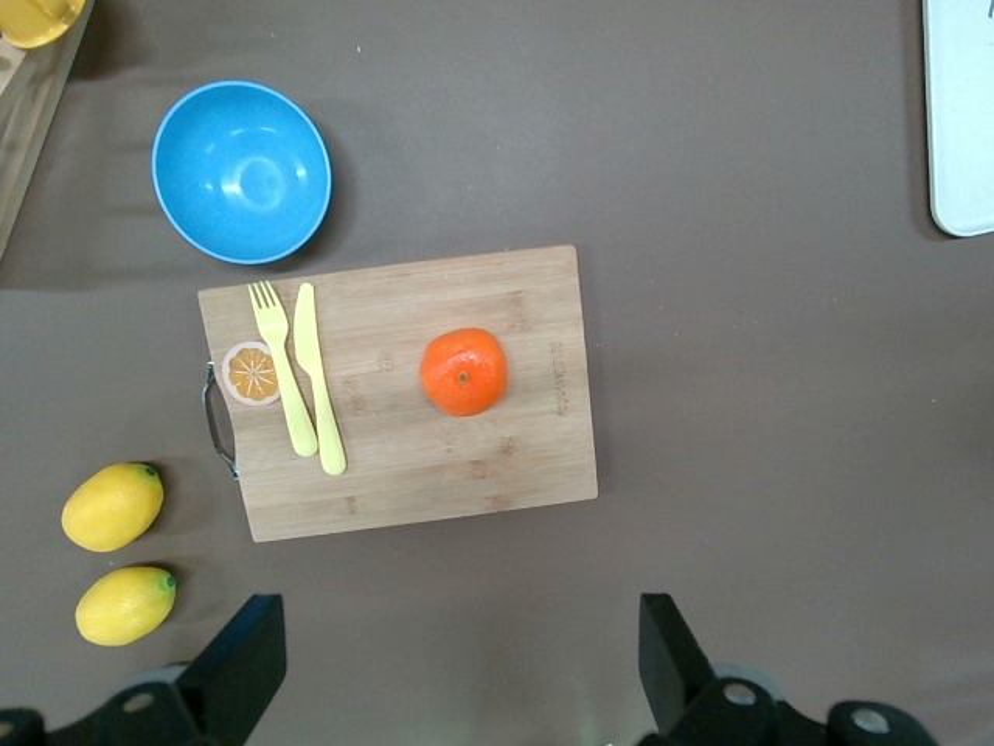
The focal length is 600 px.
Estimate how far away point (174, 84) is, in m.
0.493
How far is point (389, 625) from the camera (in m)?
0.597
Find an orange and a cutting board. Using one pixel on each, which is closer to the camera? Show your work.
Orange: at (463, 364), depth ~ 48.2 cm
Cutting board: at (423, 465), depth ~ 55.5 cm
Comparison: 48.2 < 55.5
Closer: orange
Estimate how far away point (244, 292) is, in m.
0.515
